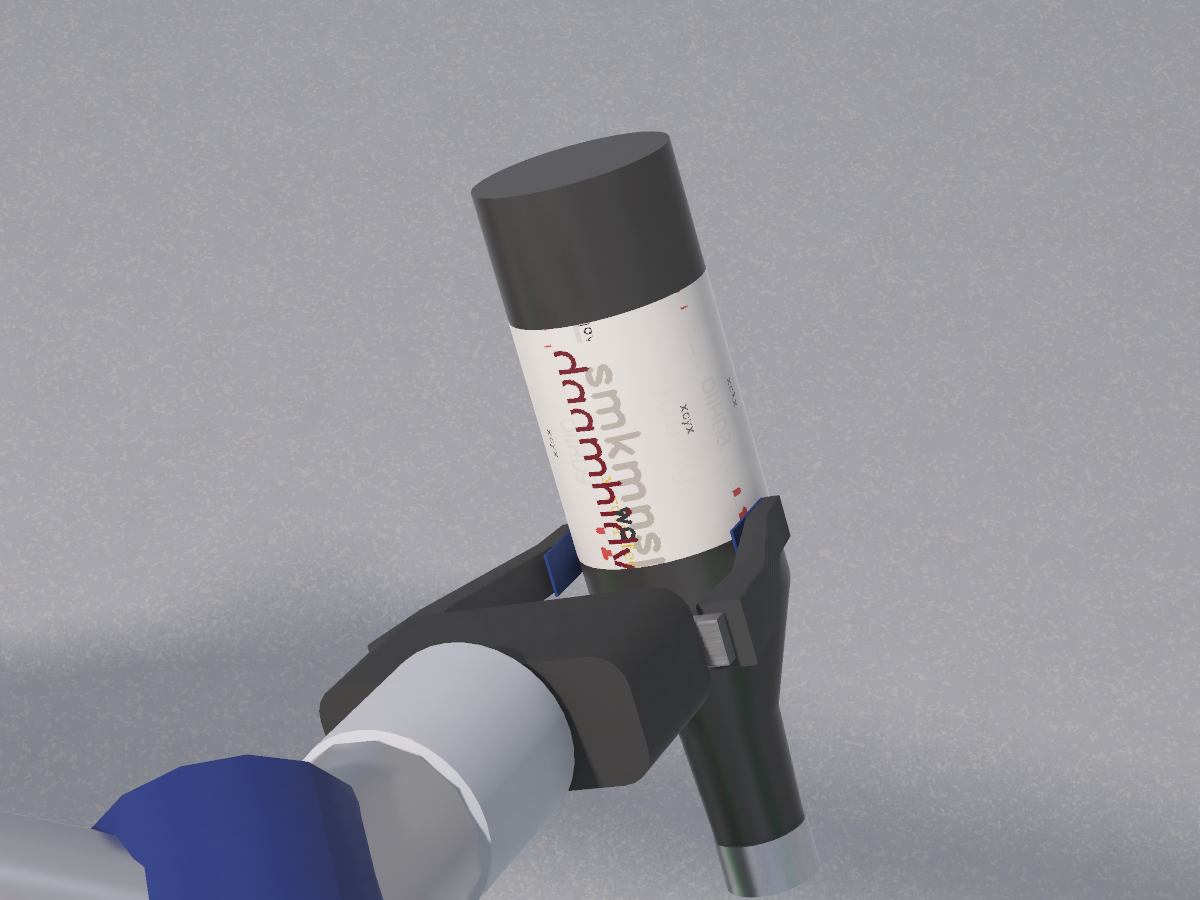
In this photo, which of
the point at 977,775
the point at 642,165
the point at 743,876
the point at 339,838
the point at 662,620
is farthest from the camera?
the point at 977,775

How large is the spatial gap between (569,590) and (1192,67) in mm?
857

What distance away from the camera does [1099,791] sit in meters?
2.35

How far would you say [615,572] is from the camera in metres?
0.94

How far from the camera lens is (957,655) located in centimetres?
243.3

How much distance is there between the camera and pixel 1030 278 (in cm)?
272.5

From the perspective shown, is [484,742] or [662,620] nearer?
[484,742]

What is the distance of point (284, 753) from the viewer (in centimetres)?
235.1

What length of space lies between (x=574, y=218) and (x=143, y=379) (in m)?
1.75

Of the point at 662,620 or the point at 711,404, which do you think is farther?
the point at 711,404

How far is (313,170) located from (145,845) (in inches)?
83.00

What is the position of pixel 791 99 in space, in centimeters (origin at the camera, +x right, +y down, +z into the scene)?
(17.2, -31.4, 287.9)

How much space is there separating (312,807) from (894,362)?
1.95m

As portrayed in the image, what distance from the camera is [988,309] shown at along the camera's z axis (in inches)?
106.18

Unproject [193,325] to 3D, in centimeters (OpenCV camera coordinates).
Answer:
(-33.7, -10.3, 265.9)

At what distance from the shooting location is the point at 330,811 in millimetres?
733

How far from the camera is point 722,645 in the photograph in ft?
2.81

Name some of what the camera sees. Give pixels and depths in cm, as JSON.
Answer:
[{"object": "bottle", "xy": [650, 444], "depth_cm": 92.3}]
